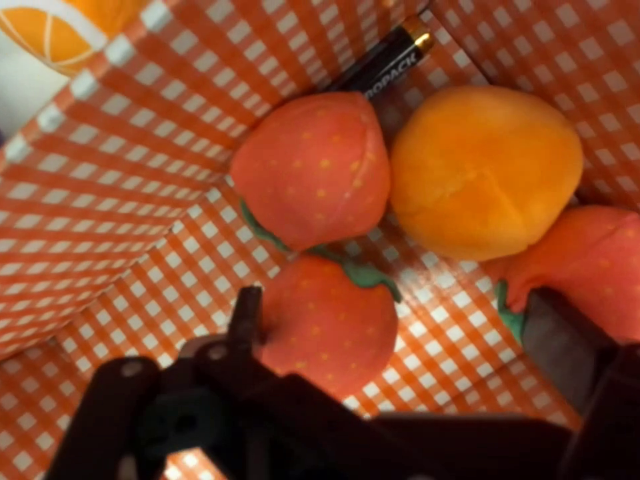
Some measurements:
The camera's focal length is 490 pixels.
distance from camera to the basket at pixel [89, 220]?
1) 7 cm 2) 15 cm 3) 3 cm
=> 2) 15 cm
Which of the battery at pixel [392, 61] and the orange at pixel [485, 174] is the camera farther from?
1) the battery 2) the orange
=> 1) the battery
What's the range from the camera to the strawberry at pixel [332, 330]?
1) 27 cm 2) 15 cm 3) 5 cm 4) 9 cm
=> 2) 15 cm
